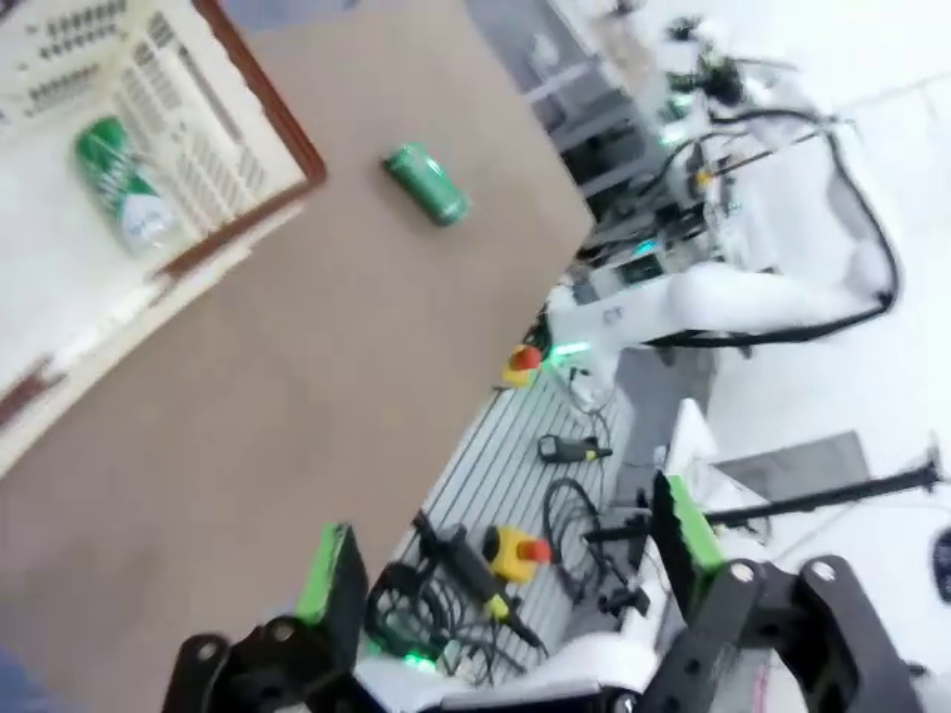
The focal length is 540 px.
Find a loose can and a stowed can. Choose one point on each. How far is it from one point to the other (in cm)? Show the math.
Loose can: at (427, 183), depth ≈ 68.8 cm
Stowed can: at (122, 180), depth ≈ 37.4 cm
Gap in the image plane ≈ 25.7 cm
Depth gap = 68.8 - 37.4 = 31.4 cm
Distance = sqrt(gap in the image plane^2 + depth gap^2) = sqrt(25.7^2 + 31.4^2) = 40.6 cm
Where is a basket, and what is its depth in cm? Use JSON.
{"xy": [245, 112], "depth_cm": 33.0}
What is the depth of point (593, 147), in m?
2.796
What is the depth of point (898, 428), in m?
2.360
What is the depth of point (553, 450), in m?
1.026
